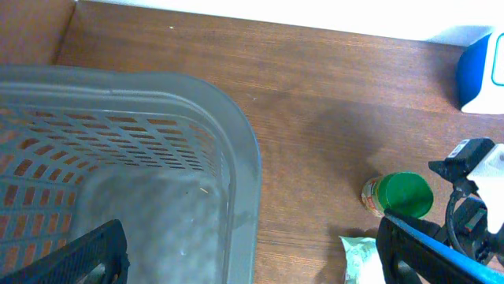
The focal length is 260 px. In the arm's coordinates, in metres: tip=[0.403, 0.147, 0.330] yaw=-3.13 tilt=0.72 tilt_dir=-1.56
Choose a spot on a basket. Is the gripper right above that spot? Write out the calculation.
Basket: pixel (235, 158)
Where the gripper would land: (251, 225)
Offset right in the image ≈ -0.011 m
Offset up in the image ≈ 0.042 m
Image right, in the arm's axes = (cos(yaw), sin(yaw)) = (cos(-3.13), sin(-3.13)) = (-1.000, -0.012)
Image up, in the arm's axes = (-sin(yaw), cos(yaw)) = (0.012, -1.000)
Move = offset right × image right + offset up × image up = -0.011 × (-1.000, -0.012) + 0.042 × (0.012, -1.000) = (0.012, -0.042) m
Goal = tip + move = (0.403, 0.147) + (0.012, -0.042) = (0.415, 0.105) m
Length of the move = √(0.012² + (-0.042)²) = 0.044 m
Lined up (within 0.02 m)? 0.044 ≥ 0.02, so no
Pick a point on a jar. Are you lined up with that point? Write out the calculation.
Jar: pixel (398, 196)
Where the gripper would land: (251, 225)
Offset right in the image ≈ 0.201 m
Offset up in the image ≈ 0.032 m
Image right, in the arm's axes = (cos(yaw), sin(yaw)) = (cos(-3.13), sin(-3.13)) = (-1.000, -0.012)
Image up, in the arm's axes = (-sin(yaw), cos(yaw)) = (0.012, -1.000)
Move = offset right × image right + offset up × image up = 0.201 × (-1.000, -0.012) + 0.032 × (0.012, -1.000) = (-0.201, -0.034) m
Goal = tip + move = (0.403, 0.147) + (-0.201, -0.034) = (0.202, 0.113) m
Length of the move = √((-0.201)² + (-0.034)²) = 0.204 m
Lined up (within 0.02 m)? 0.204 ≥ 0.02, so no
